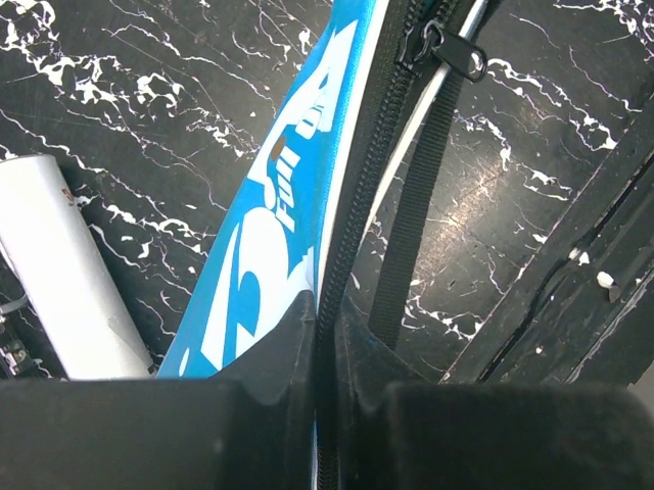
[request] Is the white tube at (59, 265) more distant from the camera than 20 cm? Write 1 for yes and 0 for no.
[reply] 1
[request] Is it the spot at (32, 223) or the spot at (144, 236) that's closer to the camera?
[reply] The spot at (32, 223)
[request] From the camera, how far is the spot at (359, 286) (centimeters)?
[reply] About 41.7 cm
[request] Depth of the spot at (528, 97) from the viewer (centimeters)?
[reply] About 39.8 cm
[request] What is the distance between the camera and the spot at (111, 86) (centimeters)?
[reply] About 40.7 cm
